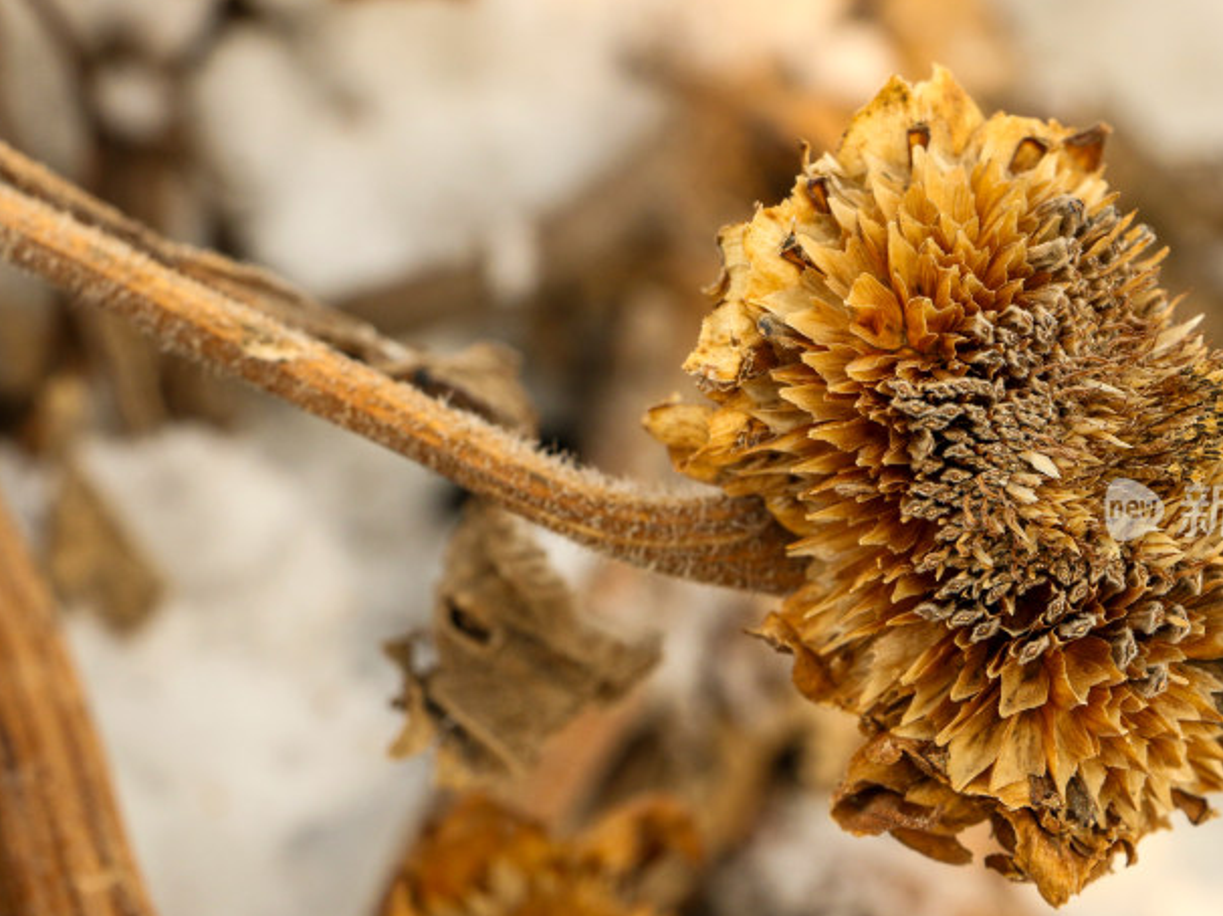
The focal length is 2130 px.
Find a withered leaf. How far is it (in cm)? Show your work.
Location: (507, 654)
Opposite edges: (479, 775), (531, 541)
Apparent size = √((531 - 479)² + (775 - 541)²) = 240 px
Real size ≈ 2.0 cm
Depth = focal length × real size / apparent size = 2130 × 2.0 / 240 = 17.8 cm
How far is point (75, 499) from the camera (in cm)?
23.2
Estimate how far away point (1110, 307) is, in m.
0.155
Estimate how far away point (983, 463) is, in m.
0.149
